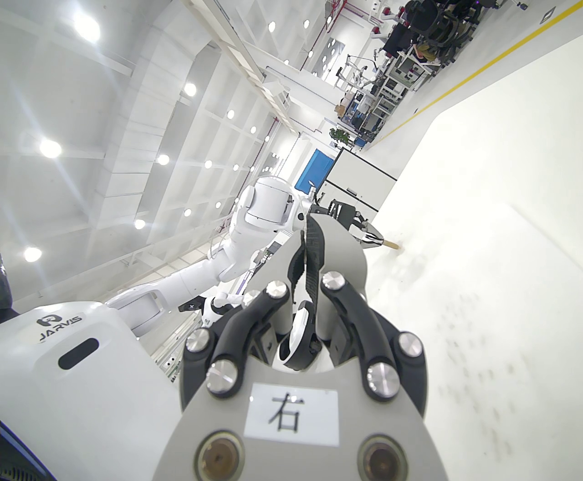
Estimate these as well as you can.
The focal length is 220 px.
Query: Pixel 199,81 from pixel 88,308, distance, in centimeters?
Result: About 520.0 cm apart.
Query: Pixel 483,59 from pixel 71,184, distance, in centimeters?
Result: About 589.7 cm apart.
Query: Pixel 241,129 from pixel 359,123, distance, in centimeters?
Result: About 358.0 cm apart.
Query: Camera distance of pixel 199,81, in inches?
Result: It's roughly 166.7 in from the lens.
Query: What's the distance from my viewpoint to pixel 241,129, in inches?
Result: Maybe 241.7 in.
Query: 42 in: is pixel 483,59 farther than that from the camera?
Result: Yes.
